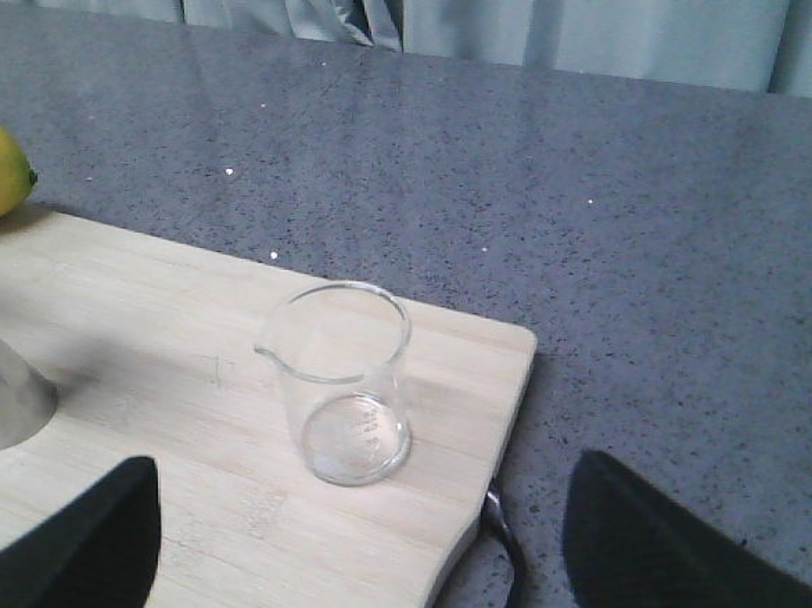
How do I reposition the tool tip sideways and up or down so it's aimed at the dark metal handle @ (514, 565)?
A. left by 5 cm; down by 9 cm
B. right by 5 cm; down by 9 cm
C. left by 5 cm; up by 9 cm
D. right by 5 cm; up by 9 cm
B
How far ahead, along the approach direction, is the dark metal handle @ (514, 565) from the gripper fingers?
A. 6 cm
B. 9 cm
B
